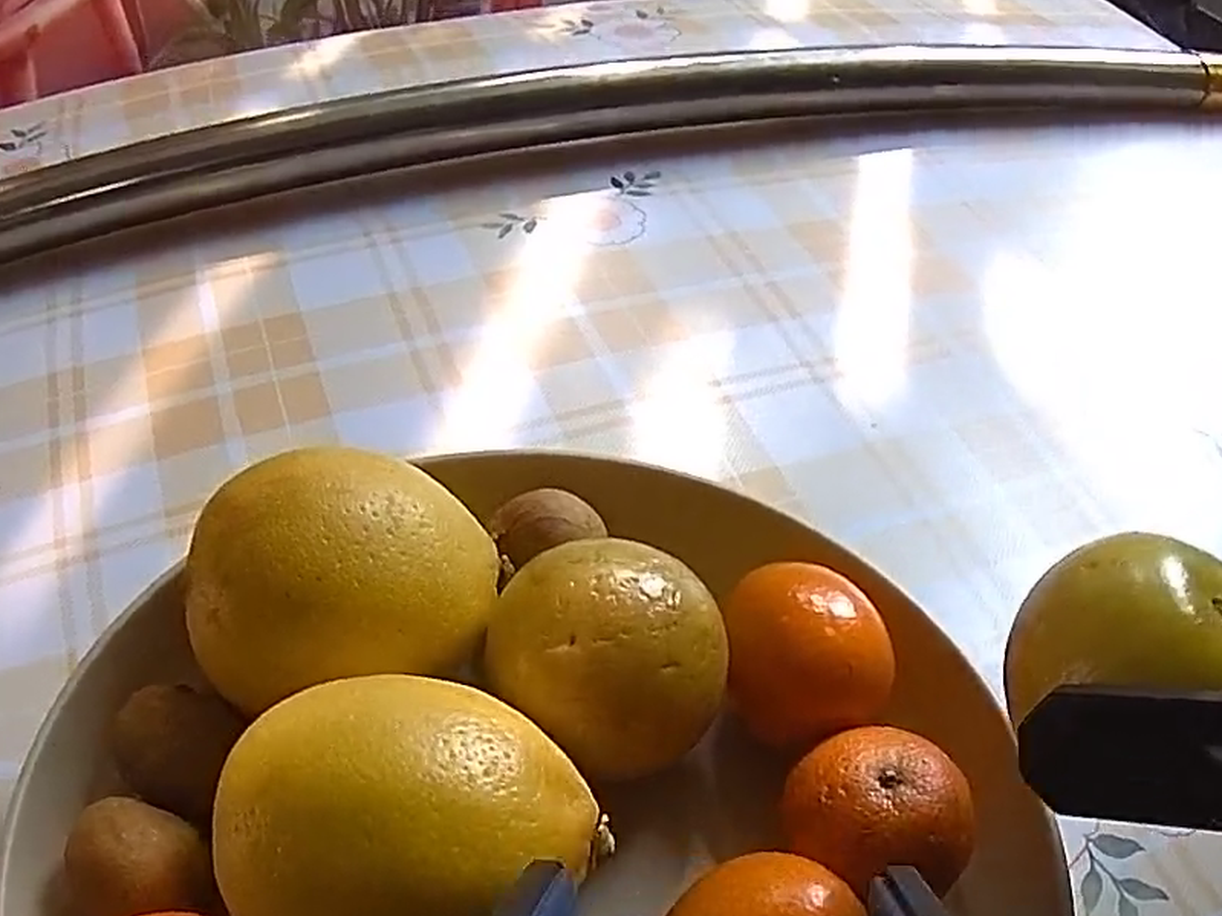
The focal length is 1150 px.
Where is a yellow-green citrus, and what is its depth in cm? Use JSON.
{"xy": [609, 656], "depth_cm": 19.8}
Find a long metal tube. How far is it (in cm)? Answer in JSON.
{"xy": [464, 113], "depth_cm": 35.1}
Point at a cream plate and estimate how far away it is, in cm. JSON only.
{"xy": [971, 695], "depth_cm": 22.6}
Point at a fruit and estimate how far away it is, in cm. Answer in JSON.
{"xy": [1144, 626], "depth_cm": 15.8}
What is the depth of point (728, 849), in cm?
22.3
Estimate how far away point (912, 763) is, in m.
0.206
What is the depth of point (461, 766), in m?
0.171
